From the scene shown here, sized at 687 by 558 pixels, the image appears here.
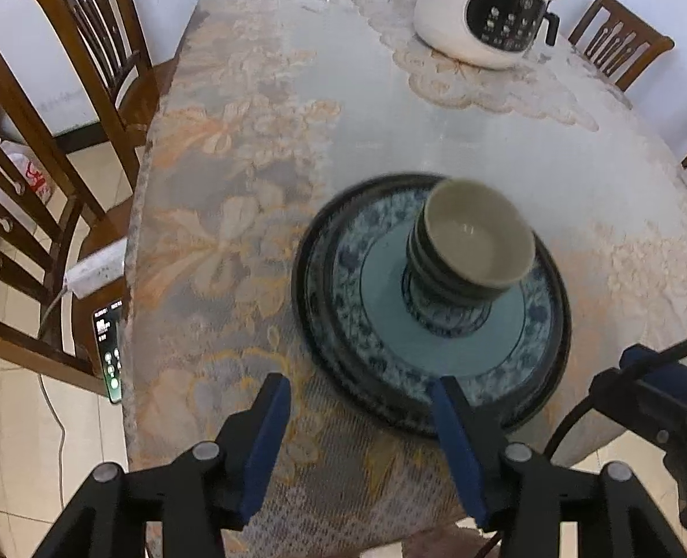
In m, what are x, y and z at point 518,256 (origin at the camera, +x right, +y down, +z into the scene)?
(0.084, -0.011, 0.156)

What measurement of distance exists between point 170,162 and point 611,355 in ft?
1.217

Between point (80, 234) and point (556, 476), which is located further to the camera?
point (80, 234)

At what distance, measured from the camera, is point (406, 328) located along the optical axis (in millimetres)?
185

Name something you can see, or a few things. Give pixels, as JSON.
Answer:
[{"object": "lace-covered desk", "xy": [234, 175]}]

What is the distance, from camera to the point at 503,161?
0.942 ft

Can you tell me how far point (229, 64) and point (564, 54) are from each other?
25.51 inches

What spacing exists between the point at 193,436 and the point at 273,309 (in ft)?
0.276

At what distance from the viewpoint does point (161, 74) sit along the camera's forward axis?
0.826m

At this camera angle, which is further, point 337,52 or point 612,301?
point 337,52

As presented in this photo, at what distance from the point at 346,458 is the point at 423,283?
0.097 metres

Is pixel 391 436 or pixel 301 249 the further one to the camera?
pixel 301 249

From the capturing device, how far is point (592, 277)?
23.8 cm

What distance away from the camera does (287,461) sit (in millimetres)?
161

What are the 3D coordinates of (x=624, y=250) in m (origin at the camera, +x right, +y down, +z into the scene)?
(0.269, -0.030, 0.261)

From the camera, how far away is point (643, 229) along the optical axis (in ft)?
0.927

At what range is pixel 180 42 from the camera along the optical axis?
13.72 inches

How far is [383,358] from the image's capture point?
17.3 cm
